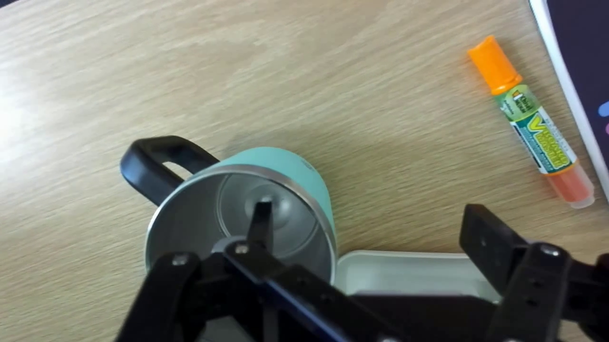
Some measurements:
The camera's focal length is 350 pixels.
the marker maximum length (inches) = 5.4
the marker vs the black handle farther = marker
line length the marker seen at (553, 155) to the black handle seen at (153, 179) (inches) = 9.8
